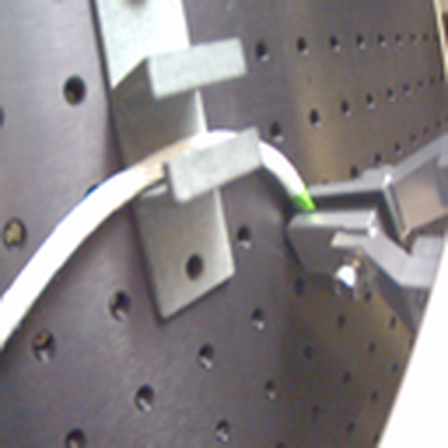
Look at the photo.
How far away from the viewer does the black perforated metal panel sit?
0.141 m
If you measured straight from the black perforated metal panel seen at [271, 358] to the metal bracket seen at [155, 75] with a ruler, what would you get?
0.096 m
